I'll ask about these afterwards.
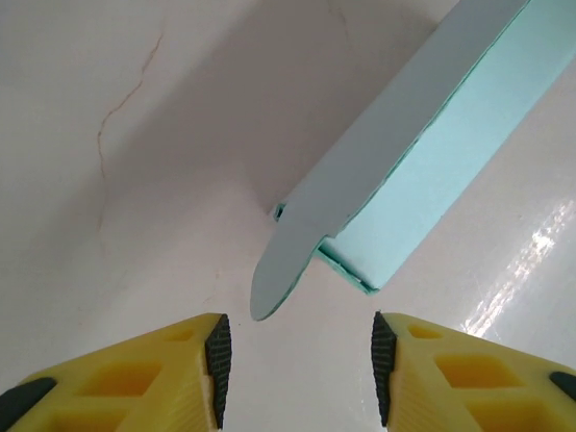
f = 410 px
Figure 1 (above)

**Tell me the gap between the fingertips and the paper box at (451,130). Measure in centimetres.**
The fingertips are 8.1 centimeters from the paper box at (451,130).

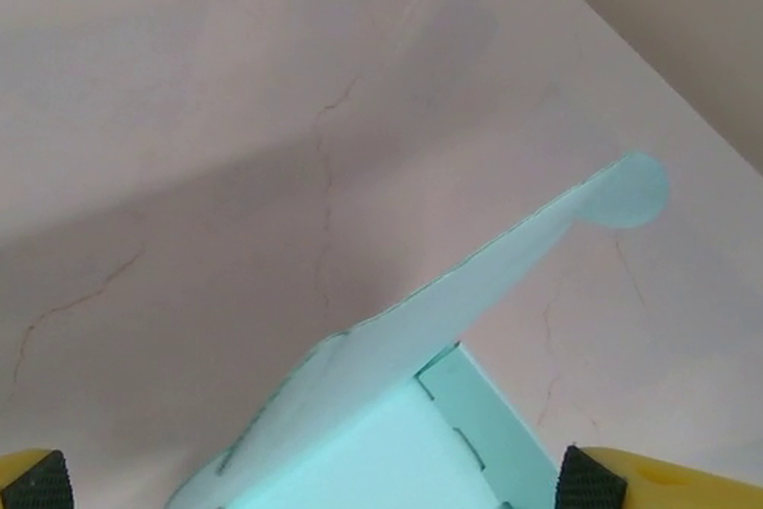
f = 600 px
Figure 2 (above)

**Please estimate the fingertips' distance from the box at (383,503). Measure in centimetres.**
Roughly 22.6 centimeters.

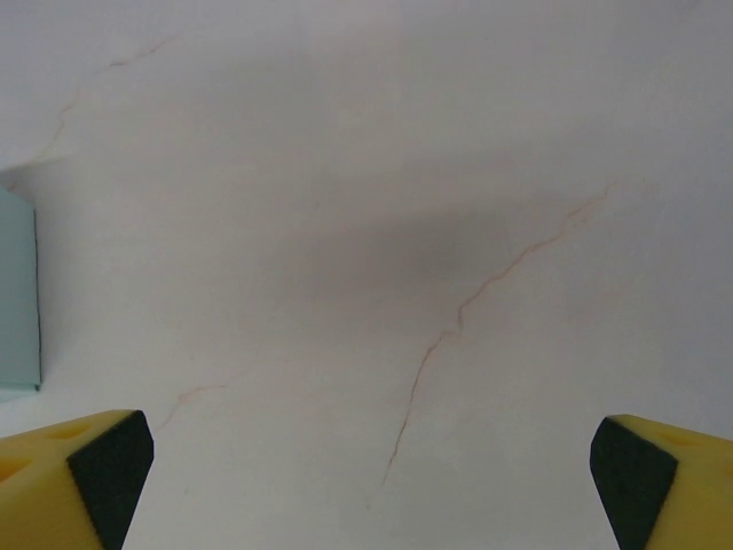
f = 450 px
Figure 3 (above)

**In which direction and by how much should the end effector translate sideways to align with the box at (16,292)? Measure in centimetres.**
Something like 17.5 centimeters left.

